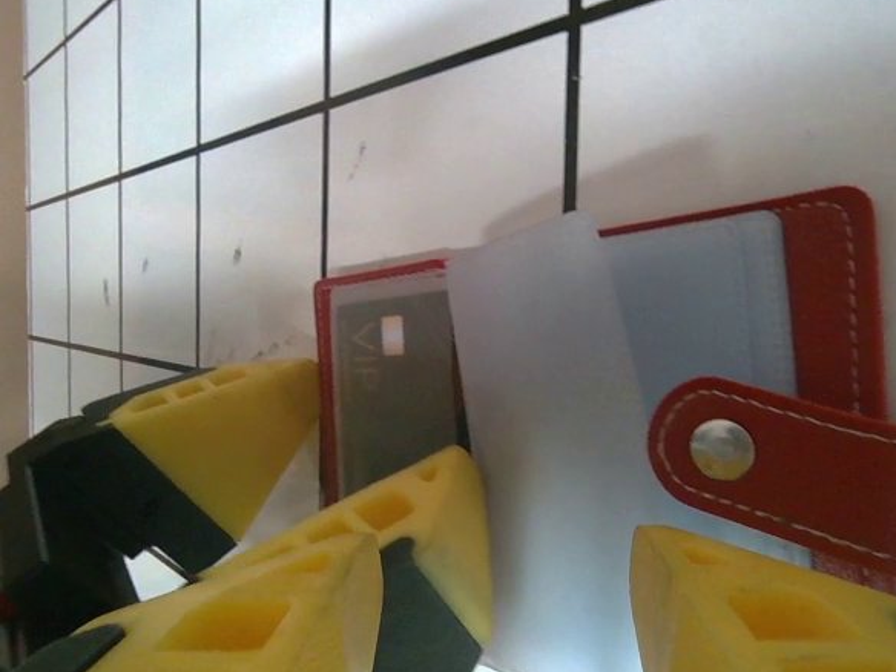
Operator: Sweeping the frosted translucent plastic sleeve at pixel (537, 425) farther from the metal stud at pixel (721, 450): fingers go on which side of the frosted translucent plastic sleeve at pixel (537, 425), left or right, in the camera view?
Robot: right
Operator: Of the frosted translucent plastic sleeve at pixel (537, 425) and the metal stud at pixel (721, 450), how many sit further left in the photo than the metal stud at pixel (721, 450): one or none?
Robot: one
